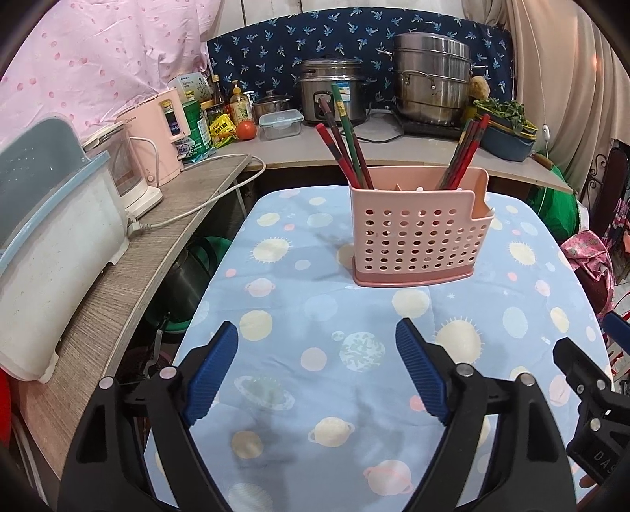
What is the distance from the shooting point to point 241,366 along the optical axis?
25.9 centimetres

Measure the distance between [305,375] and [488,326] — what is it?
238mm

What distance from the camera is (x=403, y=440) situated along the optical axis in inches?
6.96

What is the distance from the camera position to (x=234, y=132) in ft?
2.560

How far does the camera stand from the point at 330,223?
1.437ft

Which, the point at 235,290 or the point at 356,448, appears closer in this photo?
the point at 356,448

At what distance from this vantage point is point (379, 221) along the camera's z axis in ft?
0.830

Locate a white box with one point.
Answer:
[55, 252]

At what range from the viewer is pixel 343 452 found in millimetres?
178

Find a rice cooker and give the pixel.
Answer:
(326, 88)

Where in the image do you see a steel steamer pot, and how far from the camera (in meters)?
(431, 78), 0.518 meters

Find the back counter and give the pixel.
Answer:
[393,151]

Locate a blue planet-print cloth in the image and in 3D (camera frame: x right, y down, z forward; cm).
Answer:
(354, 378), at (4.3, 13.3, 23.7)

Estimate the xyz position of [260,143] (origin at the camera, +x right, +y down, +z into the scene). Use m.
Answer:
(-0.183, -0.372, 0.732)

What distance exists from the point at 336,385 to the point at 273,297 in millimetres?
151

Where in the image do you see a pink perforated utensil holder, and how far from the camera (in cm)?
[421,232], 25.8 cm

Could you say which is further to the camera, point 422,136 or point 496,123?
point 422,136

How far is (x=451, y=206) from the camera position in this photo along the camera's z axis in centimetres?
22.7

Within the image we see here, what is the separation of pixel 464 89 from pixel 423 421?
87.5cm

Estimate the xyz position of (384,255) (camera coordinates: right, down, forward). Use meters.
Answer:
(0.085, -0.001, 0.287)

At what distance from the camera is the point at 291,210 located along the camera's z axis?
487 millimetres

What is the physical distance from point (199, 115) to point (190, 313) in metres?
0.602

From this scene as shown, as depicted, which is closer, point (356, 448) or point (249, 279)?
point (356, 448)
